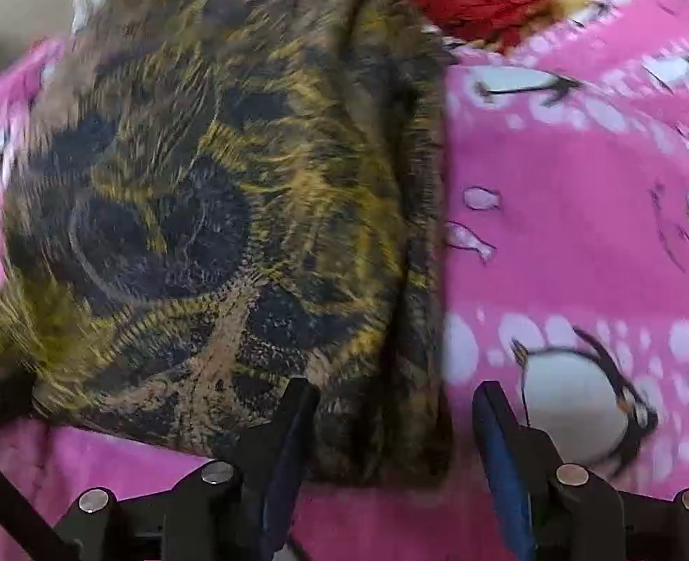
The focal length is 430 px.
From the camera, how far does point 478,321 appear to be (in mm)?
134

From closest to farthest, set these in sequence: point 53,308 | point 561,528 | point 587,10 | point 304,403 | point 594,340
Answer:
1. point 561,528
2. point 304,403
3. point 594,340
4. point 53,308
5. point 587,10

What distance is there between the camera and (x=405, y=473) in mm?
110

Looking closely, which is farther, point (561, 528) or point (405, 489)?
point (405, 489)

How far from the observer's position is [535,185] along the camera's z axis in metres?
0.147

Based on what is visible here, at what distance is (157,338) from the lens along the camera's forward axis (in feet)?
0.463

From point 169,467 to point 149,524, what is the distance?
0.065 meters

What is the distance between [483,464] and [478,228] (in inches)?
3.39

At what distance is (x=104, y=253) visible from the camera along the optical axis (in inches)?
6.00

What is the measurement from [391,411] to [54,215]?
0.532 feet

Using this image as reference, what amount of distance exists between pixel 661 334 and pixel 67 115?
0.273 meters

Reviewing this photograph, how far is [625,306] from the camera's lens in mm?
132

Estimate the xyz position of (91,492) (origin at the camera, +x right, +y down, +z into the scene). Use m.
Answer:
(-0.053, 0.043, 0.070)

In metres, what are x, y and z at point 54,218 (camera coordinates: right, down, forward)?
(-0.129, -0.026, 0.158)

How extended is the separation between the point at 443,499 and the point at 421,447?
16 millimetres

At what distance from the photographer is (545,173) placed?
146mm

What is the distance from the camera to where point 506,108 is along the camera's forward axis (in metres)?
0.149

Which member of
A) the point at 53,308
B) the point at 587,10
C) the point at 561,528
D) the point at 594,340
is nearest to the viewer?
the point at 561,528

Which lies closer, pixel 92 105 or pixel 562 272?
pixel 562 272

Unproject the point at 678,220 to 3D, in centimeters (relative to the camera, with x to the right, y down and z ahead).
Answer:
(13.4, -2.4, 13.6)

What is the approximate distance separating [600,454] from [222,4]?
0.811 ft

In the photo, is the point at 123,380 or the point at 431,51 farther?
the point at 431,51

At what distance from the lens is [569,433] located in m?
0.111
